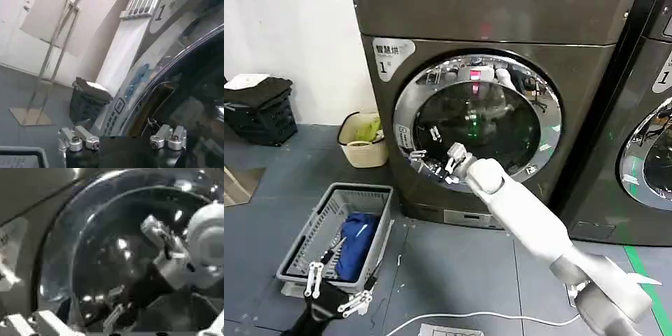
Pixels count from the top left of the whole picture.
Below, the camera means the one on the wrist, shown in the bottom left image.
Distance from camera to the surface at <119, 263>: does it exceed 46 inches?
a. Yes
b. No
b. No
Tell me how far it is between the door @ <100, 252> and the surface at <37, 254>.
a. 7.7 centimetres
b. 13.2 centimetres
b. 13.2 centimetres
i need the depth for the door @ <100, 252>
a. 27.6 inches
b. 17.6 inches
a. 27.6 inches
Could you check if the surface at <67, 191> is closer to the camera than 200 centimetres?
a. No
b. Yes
b. Yes
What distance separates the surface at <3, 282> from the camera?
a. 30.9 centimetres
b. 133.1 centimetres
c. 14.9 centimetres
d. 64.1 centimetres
d. 64.1 centimetres
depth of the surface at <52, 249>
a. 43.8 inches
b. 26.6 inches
b. 26.6 inches
